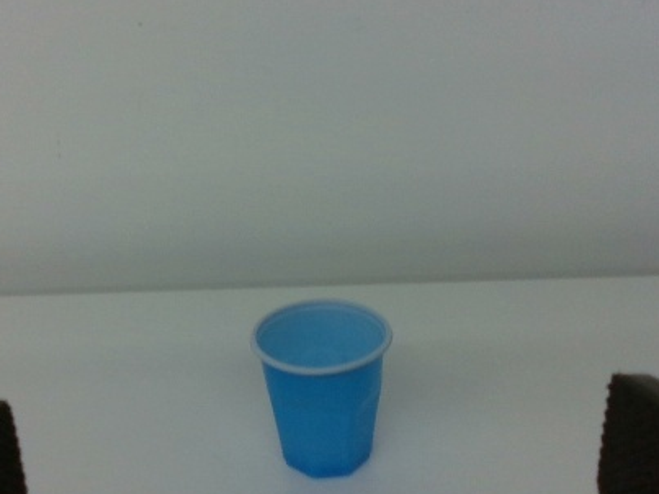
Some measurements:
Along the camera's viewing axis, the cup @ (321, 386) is 34.2 cm out.
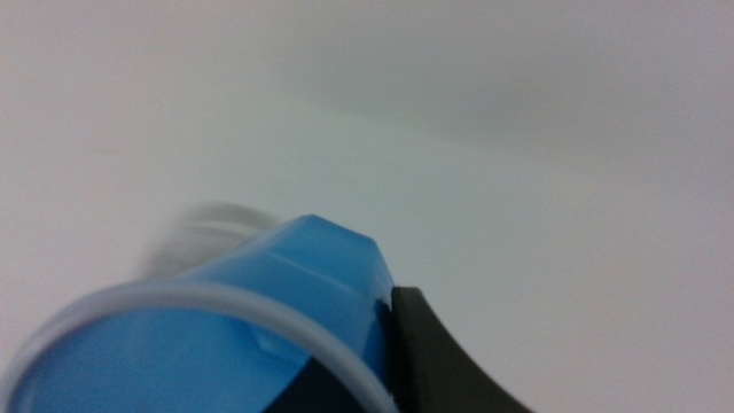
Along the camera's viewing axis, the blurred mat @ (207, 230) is 23.4 cm out.
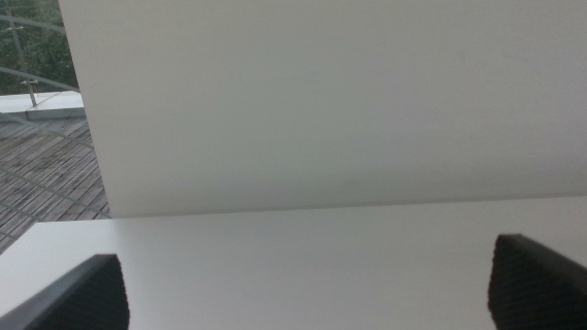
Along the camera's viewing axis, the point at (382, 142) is 61.9 cm out.
